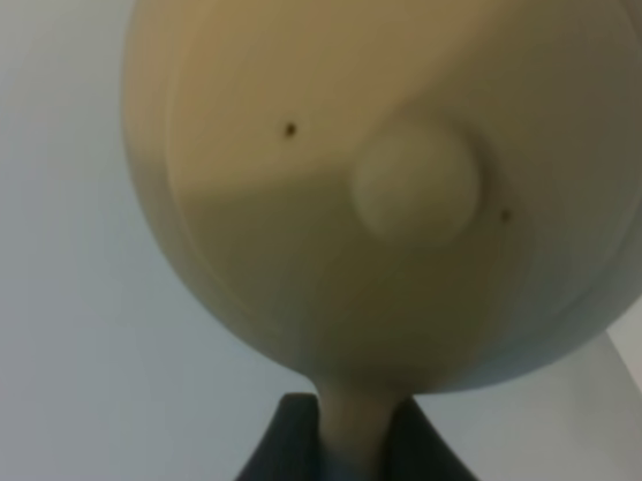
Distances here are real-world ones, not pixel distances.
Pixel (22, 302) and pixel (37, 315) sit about 0.7 cm from each other.
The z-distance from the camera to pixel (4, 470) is 26.6 cm.
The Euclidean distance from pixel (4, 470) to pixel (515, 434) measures 21.4 cm.
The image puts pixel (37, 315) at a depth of 25.0 cm.
